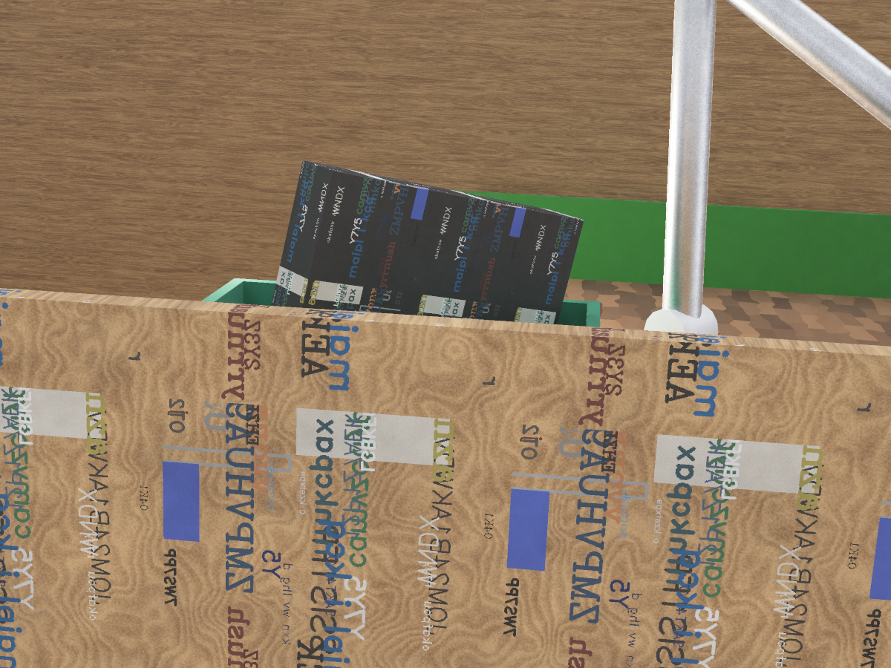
Input: Along the viewing direction, how far away is pixel (344, 224)? Roughly is fine. Don't use digits.
Output: four feet
Input: What's the range from the camera to pixel (1, 360)? Roughly is fine. Don't use digits.
Output: two feet
Input: Determine the distance from pixel (533, 223) to pixel (1, 360). Roughly is fine. Don't use digits.
Output: two feet
Input: Judging from the image, how far is pixel (510, 230) from pixel (738, 399)? Roughly is fine. Don't use digits.
Output: two feet
Input: Pixel (514, 256): less than 8 feet from camera? Return a boolean.
Output: true
Input: I need to know if pixel (665, 249) is closer than 9.2 feet to the camera. Return a boolean.
Output: true
